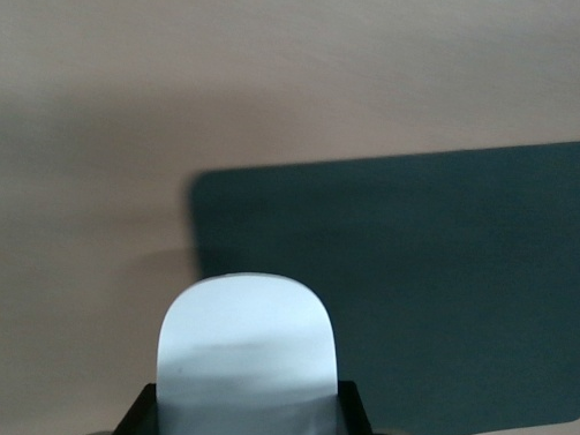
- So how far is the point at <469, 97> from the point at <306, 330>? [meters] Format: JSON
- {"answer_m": 0.115}
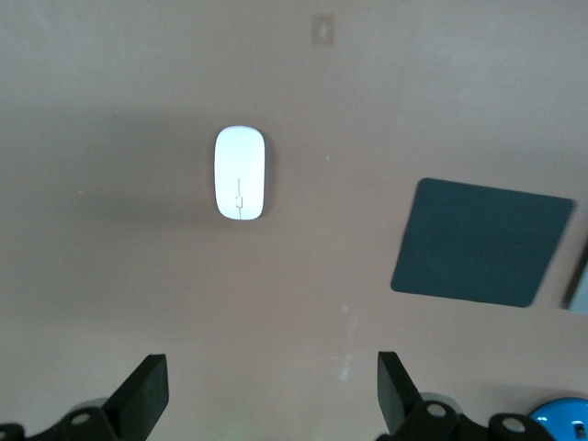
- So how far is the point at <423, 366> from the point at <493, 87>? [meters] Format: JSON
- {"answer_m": 0.399}
